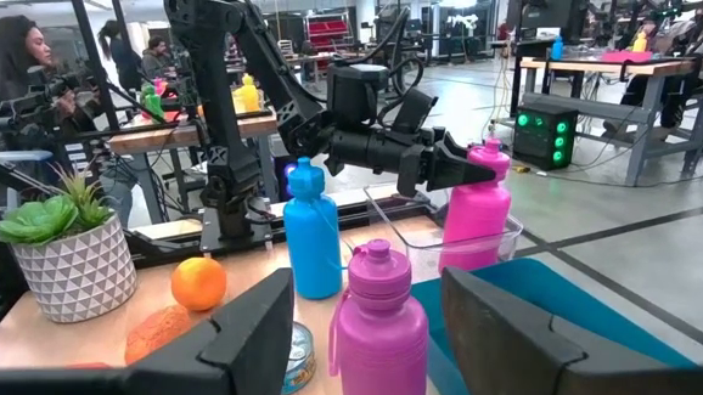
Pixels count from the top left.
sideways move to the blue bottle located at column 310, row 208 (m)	0.043 left
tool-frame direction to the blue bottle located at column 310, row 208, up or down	down
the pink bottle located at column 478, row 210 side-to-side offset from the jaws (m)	0.164 right
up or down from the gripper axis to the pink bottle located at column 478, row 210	down
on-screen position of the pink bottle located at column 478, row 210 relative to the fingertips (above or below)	above
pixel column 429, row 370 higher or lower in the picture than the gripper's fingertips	lower
